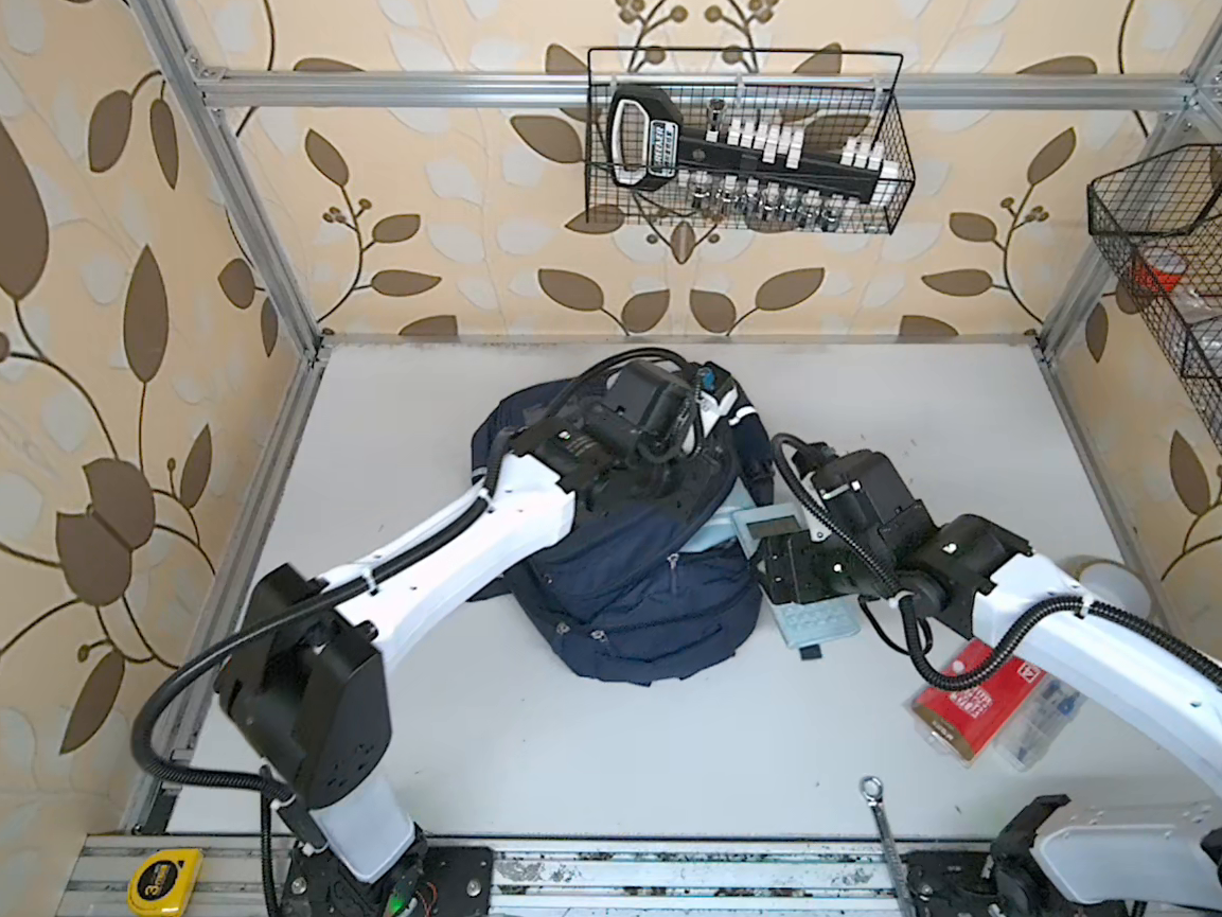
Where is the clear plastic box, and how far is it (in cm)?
(1037, 726), 84.4 cm
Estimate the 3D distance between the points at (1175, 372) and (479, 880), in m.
0.84
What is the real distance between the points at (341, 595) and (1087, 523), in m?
0.97
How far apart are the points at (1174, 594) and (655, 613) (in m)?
0.69
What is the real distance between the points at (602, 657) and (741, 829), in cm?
21.8
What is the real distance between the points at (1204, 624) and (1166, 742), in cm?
61.3
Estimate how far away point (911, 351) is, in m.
1.23
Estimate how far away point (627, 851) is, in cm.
78.1
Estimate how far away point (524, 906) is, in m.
0.75
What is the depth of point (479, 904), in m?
0.75
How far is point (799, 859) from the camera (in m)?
0.78
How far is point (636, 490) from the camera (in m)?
0.67
